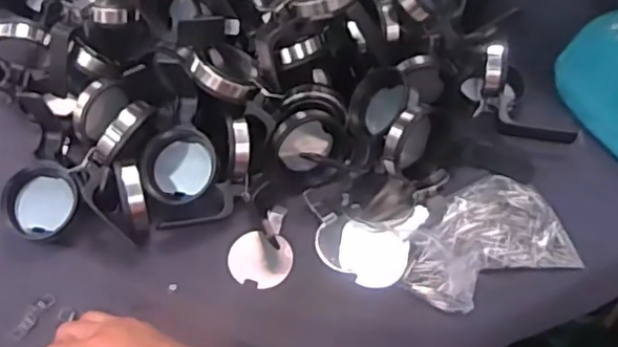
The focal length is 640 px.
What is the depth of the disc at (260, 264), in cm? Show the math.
Edge pixels: (226, 260), (294, 260)
Real size ≈ 5.9 cm
Size in the image = 294 - 226 = 68 px
Depth = focal length · real size / size in the image = 640 · 5.9 / 68 = 55.5 cm
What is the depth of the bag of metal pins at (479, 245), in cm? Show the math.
Edge pixels: (403, 284), (561, 223)
Real size ≈ 14.5 cm
Size in the image = √((561 - 403)² + (284 - 223)²) = 169 px
Depth = focal length · real size / size in the image = 640 · 14.5 / 169 = 54.9 cm
